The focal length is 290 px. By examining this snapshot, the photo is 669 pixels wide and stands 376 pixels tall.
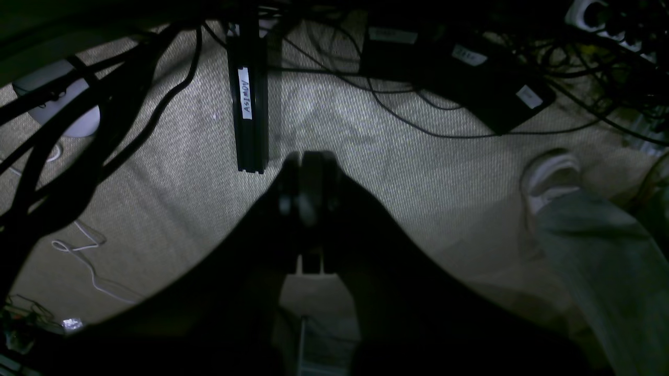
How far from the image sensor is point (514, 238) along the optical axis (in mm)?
797

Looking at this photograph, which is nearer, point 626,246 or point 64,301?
point 626,246

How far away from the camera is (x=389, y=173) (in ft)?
2.266

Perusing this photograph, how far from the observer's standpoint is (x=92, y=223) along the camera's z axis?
905 millimetres

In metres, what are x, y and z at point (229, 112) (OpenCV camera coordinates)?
(-0.239, -0.174, 0.650)

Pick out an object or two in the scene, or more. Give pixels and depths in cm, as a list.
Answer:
- black labelled bar (248, 99): 55.7 cm

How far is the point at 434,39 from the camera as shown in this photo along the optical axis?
471 mm

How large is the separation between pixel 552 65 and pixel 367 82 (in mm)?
323

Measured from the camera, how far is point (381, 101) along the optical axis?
1.918 ft

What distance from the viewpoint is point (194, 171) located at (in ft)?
2.493

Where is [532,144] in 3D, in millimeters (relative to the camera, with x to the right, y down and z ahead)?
(431, -96, 620)

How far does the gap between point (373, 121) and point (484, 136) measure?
0.794 ft

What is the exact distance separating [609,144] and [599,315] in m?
0.356

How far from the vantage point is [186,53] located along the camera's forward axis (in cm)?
57.8

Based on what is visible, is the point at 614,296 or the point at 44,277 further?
the point at 44,277

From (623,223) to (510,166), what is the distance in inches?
9.27

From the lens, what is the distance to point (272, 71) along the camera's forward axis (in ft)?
1.838
